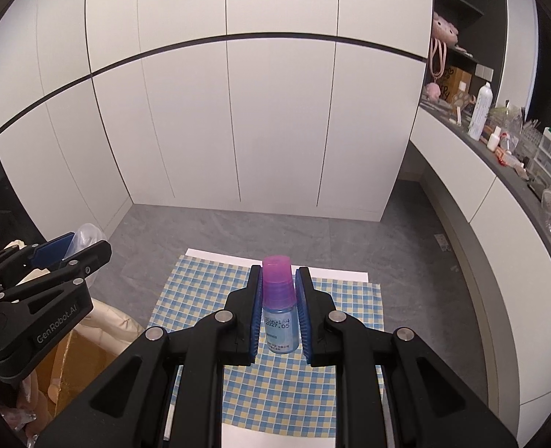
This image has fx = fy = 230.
Please tell me the depth of the small purple-capped bottle seen at (x=279, y=308) as seen from the camera. A rough figure will do. Use a full sentence. The distance from the camera to the small purple-capped bottle seen at (x=279, y=308) is 11 cm.
What depth would a depth sensor at the camera report for the checkered cloth seen at (x=283, y=387)? A rough figure will do. Use a full sentence. Along the camera's viewing axis, the checkered cloth seen at (x=283, y=387) is 40 cm out.
which is deeper the point at (x=226, y=208) or the point at (x=391, y=118)
Use a full sentence. Of the point at (x=226, y=208) and the point at (x=391, y=118), the one farther from the camera is the point at (x=226, y=208).
How far do you reckon the point at (x=226, y=208) is from the checkered cloth seen at (x=283, y=387)? A rough figure will do. Reply in plain English. Straight-line distance, the point at (x=226, y=208) to the checkered cloth seen at (x=283, y=387): 119 cm.
